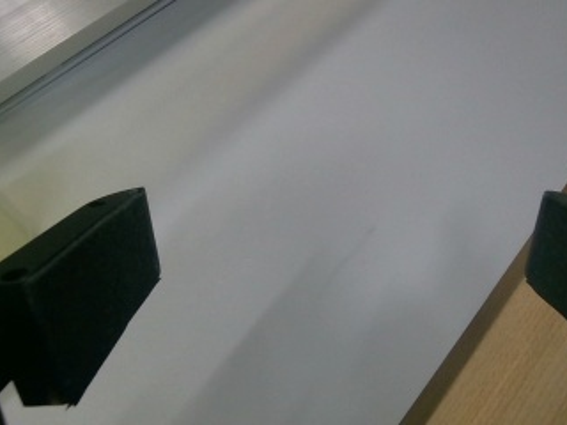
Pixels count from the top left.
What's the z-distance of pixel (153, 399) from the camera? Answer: 127 mm
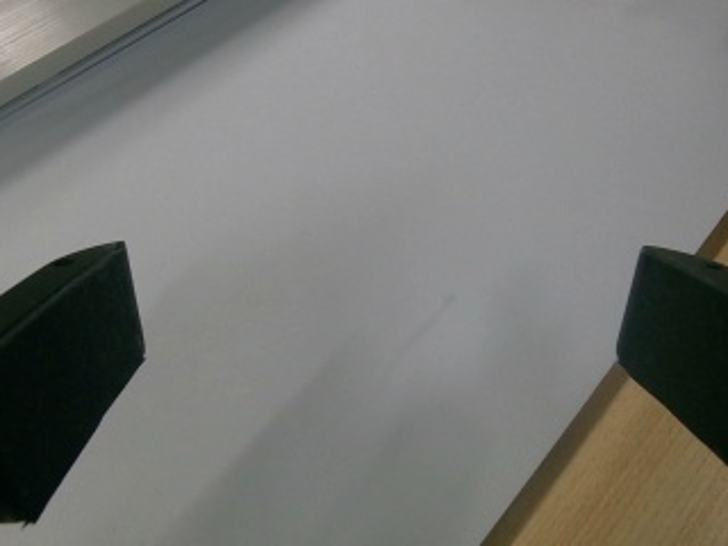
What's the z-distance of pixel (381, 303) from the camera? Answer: 151 mm
